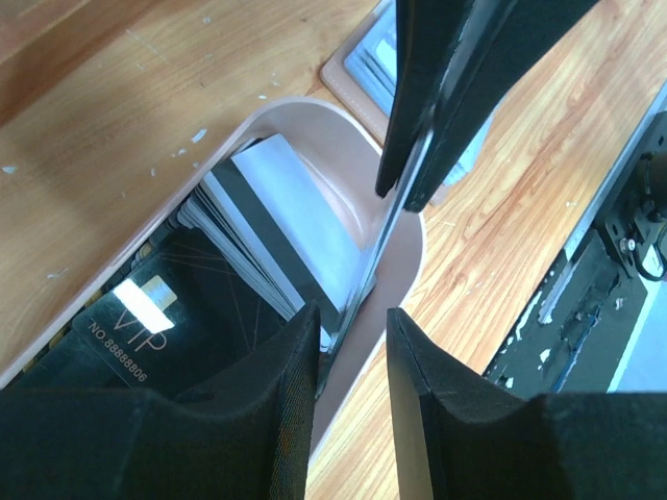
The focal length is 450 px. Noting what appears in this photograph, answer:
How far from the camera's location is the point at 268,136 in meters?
0.21

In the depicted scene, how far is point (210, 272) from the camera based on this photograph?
171mm

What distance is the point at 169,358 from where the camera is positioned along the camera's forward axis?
0.517 ft

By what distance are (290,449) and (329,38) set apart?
0.727 feet

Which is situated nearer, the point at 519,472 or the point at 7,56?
the point at 519,472

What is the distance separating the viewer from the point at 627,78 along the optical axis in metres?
0.43

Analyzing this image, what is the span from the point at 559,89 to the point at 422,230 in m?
0.24

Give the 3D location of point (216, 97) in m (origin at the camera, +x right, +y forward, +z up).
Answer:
(-0.053, 0.207, 0.069)

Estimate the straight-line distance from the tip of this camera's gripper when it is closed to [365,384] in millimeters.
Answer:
102

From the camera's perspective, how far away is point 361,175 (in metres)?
0.21

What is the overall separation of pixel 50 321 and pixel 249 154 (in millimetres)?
96

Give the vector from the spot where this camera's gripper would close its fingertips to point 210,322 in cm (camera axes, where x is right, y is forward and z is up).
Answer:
(-5.2, 1.9, -0.7)

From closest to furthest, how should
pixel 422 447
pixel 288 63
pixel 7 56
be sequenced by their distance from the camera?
pixel 422 447 → pixel 7 56 → pixel 288 63

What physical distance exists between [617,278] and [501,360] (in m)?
0.17

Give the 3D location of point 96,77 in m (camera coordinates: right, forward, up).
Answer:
(-0.093, 0.182, 0.068)

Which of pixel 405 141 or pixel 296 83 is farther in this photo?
pixel 296 83

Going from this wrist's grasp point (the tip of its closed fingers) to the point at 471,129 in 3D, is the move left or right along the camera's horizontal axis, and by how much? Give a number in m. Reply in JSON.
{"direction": "right", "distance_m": 0.020}

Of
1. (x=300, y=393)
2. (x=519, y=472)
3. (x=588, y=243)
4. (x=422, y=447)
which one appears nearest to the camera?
(x=519, y=472)

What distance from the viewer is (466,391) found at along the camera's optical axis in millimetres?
75

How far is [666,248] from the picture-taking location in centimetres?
43.1

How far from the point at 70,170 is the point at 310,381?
13.1 centimetres

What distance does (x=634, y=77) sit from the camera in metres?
0.44

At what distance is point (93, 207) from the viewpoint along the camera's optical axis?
17.7 cm

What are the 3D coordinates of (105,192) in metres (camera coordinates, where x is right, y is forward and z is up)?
(-0.089, 0.180, 0.023)

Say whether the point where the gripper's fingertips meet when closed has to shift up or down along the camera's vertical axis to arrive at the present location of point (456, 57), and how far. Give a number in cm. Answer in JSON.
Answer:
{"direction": "up", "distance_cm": 5.5}

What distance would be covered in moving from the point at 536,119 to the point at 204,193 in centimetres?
27.4

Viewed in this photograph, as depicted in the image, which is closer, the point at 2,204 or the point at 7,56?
the point at 7,56
